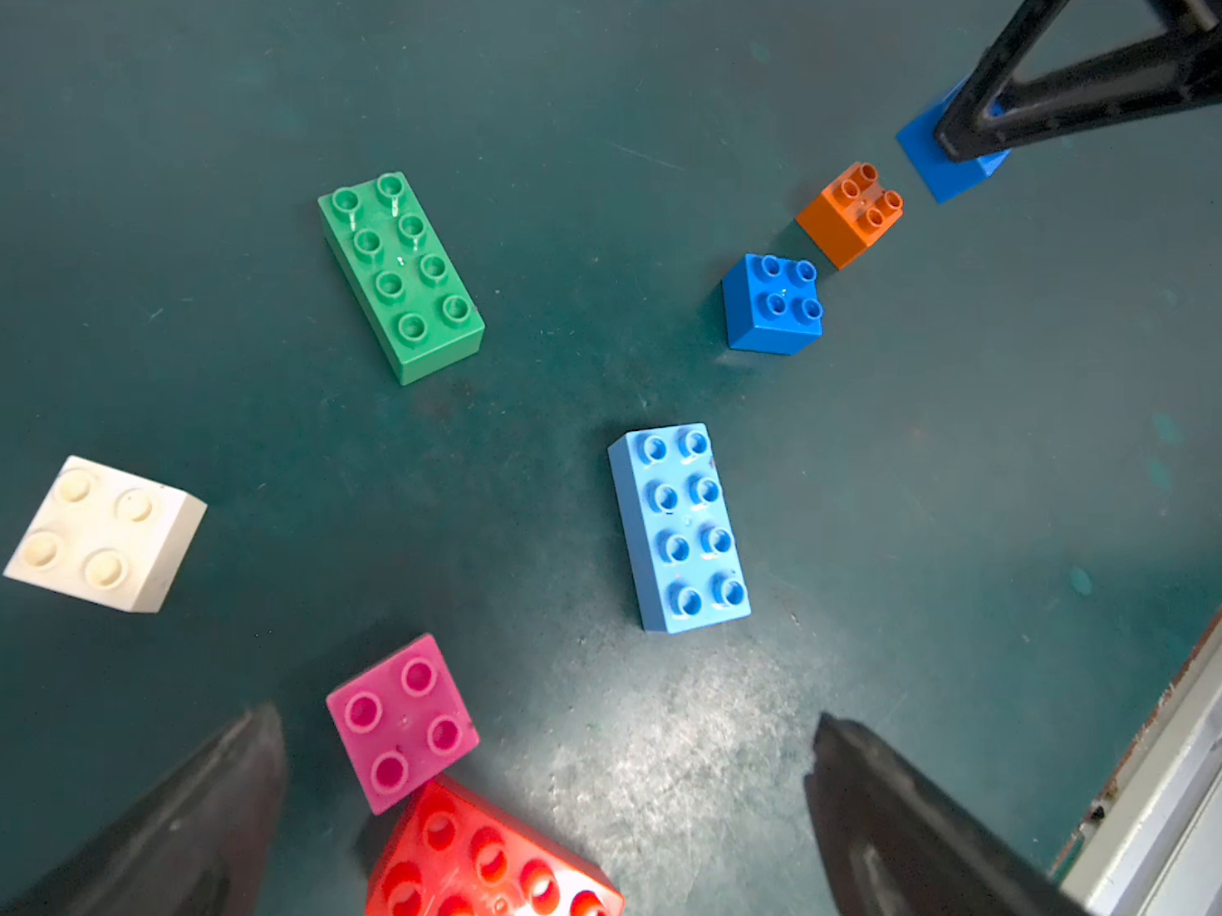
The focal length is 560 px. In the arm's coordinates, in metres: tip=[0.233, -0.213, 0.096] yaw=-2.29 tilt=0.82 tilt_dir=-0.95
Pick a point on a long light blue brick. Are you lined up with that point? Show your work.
Long light blue brick: at (681, 526)
Going straight down, the gripper lands at: (483, 703)
Error right in the image ≈ 0.062 m
Error up in the image ≈ 0.051 m
Image right, in the arm's axes = (cos(yaw), sin(yaw)) = (cos(-2.29), sin(-2.29)) = (-0.659, -0.752)
Image up, in the arm's axes = (-sin(yaw), cos(yaw)) = (0.752, -0.659)
Move = error right × image right + error up × image up = 0.062 × (-0.659, -0.752) + 0.051 × (0.752, -0.659) = (-0.003, -0.080) m
New position = tip + move = (0.233, -0.213) + (-0.003, -0.080) = (0.230, -0.293) m
Distance to move = √((-0.003)² + (-0.080)²) = 0.080 m
Lined up (within 0.02 m)? 0.080 ≥ 0.02, so no
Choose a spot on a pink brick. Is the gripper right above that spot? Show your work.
Pink brick: at (400, 723)
Going straight down, the gripper lands at: (483, 703)
Error right in the image ≈ -0.024 m
Error up in the image ≈ -0.003 m
Image right, in the arm's axes = (cos(yaw), sin(yaw)) = (cos(-2.29), sin(-2.29)) = (-0.659, -0.752)
Image up, in the arm's axes = (-sin(yaw), cos(yaw)) = (0.752, -0.659)
Move = error right × image right + error up × image up = -0.024 × (-0.659, -0.752) + (-0.003) × (0.752, -0.659) = (0.014, 0.020) m
New position = tip + move = (0.233, -0.213) + (0.014, 0.020) = (0.247, -0.193) m
Distance to move = √(0.014² + 0.020²) = 0.024 m
Lined up (within 0.02 m)? 0.024 ≥ 0.02, so no
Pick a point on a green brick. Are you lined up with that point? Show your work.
Green brick: at (400, 275)
Going straight down, the gripper lands at: (483, 703)
Error right in the image ≈ -0.034 m
Error up in the image ≈ 0.123 m
Image right, in the arm's axes = (cos(yaw), sin(yaw)) = (cos(-2.29), sin(-2.29)) = (-0.659, -0.752)
Image up, in the arm's axes = (-sin(yaw), cos(yaw)) = (0.752, -0.659)
Move = error right × image right + error up × image up = -0.034 × (-0.659, -0.752) + 0.123 × (0.752, -0.659) = (0.115, -0.055) m
New position = tip + move = (0.233, -0.213) + (0.115, -0.055) = (0.348, -0.268) m
Distance to move = √(0.115² + (-0.055)²) = 0.127 m
Lined up (within 0.02 m)? 0.127 ≥ 0.02, so no
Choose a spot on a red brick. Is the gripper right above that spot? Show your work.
Red brick: at (492, 881)
Going straight down, the gripper lands at: (483, 703)
Error right in the image ≈ 0.000 m
Error up in the image ≈ -0.037 m
Image right, in the arm's axes = (cos(yaw), sin(yaw)) = (cos(-2.29), sin(-2.29)) = (-0.659, -0.752)
Image up, in the arm's axes = (-sin(yaw), cos(yaw)) = (0.752, -0.659)
Move = error right × image right + error up × image up = 0.000 × (-0.659, -0.752) + (-0.037) × (0.752, -0.659) = (-0.028, 0.024) m
New position = tip + move = (0.233, -0.213) + (-0.028, 0.024) = (0.205, -0.189) m
Distance to move = √((-0.028)² + 0.024²) = 0.037 m
Lined up (within 0.02 m)? 0.037 ≥ 0.02, so no
